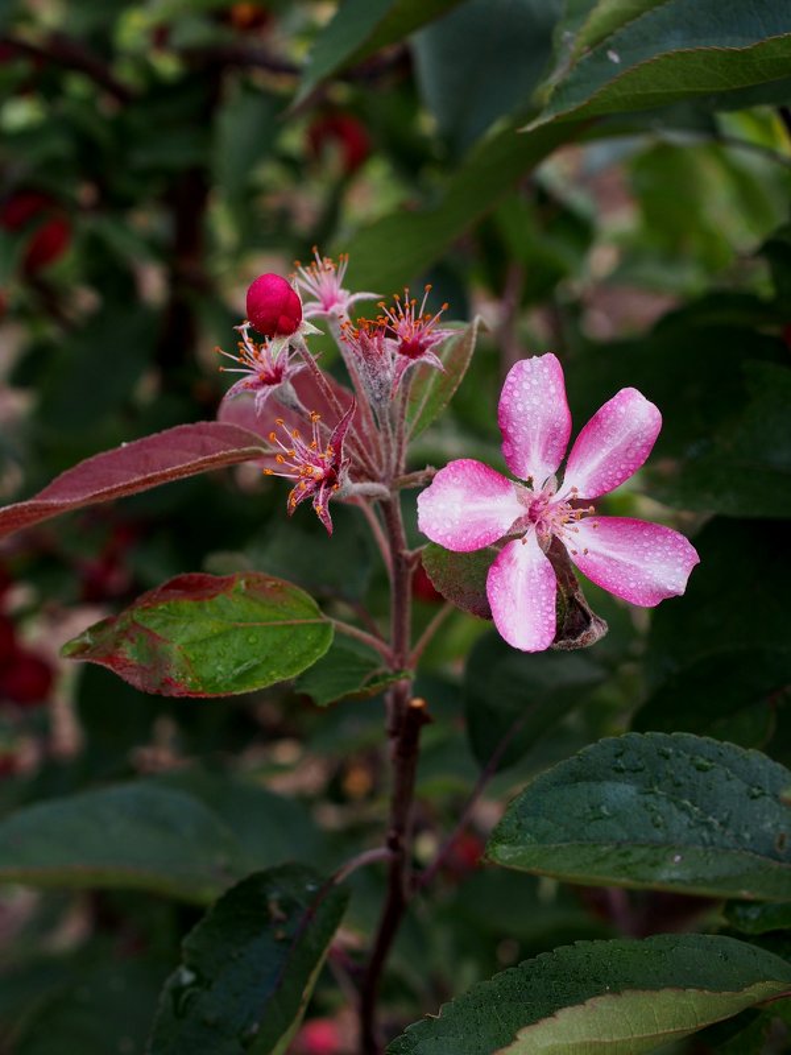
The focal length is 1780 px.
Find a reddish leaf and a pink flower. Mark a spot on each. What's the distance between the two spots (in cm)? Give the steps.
Reddish leaf: pixel (210, 637), depth ≈ 26.1 cm
Pink flower: pixel (555, 508), depth ≈ 26.2 cm
Difference in the image plane ≈ 5.4 cm
Depth difference = 26.2 - 26.1 = 0.1 cm
Straight-line distance = sqrt(difference in the image plane^2 + depth difference^2) = sqrt(5.4^2 + 0.1^2) = 5.4 cm
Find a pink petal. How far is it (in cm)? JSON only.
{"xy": [534, 418], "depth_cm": 25.8}
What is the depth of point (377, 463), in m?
0.271
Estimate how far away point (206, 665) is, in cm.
25.6
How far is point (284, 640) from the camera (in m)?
0.265
